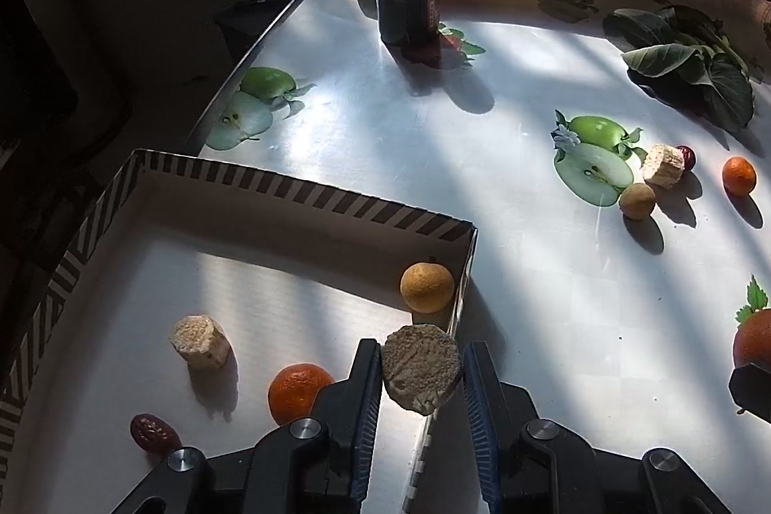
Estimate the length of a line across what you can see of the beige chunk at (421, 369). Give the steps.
True size ~ 2.6 cm
Edges: (420, 324), (423, 414)
Apparent size = sqrt((423 - 420)**2 + (414 - 324)**2) = 90 px
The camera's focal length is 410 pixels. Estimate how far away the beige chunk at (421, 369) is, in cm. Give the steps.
Depth = focal length * true size / apparent size = 410 * 2.6 / 90 = 11.8 cm
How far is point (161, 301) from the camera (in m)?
0.202
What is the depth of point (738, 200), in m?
0.253
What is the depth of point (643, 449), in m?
0.175
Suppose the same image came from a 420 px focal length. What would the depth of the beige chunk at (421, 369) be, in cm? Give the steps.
Depth = focal length * true size / apparent size = 420 * 2.6 / 90 = 12.1 cm
